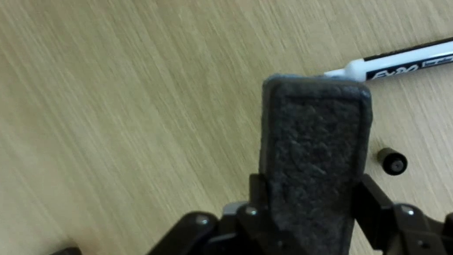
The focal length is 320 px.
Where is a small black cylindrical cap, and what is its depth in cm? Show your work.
Pixel: (393, 161)
Endpoints: (381, 150), (403, 172)
Apparent size = sqrt((403 - 381)^2 + (172 - 150)^2) = 31 px
True size: about 2.4 cm
Distance = focal length * true size / apparent size = 320 * 2.4 / 31 = 24.8 cm
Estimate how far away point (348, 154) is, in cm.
15.0
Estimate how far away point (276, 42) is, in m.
0.26
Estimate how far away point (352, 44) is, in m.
0.25
